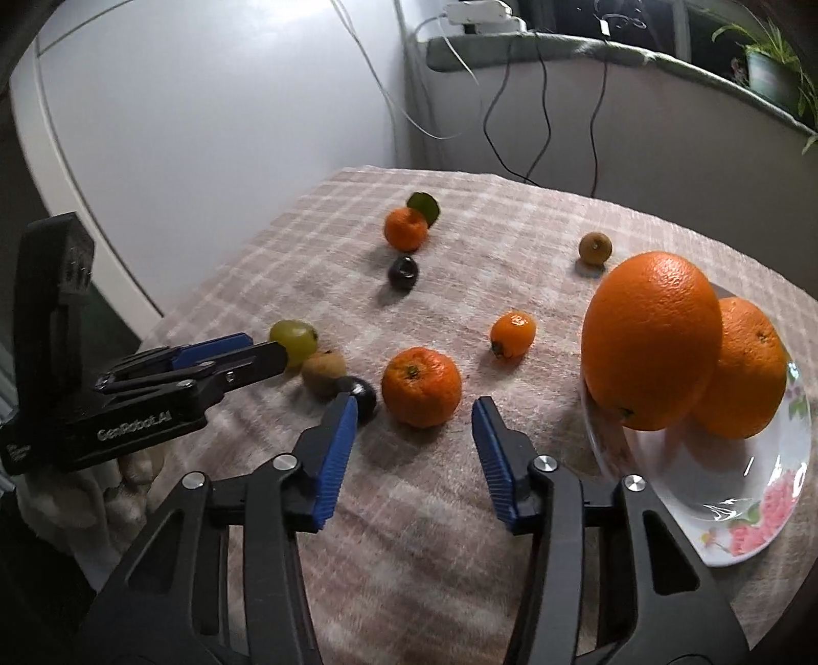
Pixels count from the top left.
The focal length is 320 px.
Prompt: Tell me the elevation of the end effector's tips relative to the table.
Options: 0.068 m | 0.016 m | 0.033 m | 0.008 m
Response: 0.033 m

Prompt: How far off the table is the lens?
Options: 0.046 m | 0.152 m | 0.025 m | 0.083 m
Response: 0.152 m

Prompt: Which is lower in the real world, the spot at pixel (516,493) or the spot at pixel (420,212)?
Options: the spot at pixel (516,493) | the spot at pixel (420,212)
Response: the spot at pixel (420,212)

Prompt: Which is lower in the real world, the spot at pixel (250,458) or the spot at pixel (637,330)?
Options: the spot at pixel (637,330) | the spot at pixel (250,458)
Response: the spot at pixel (250,458)

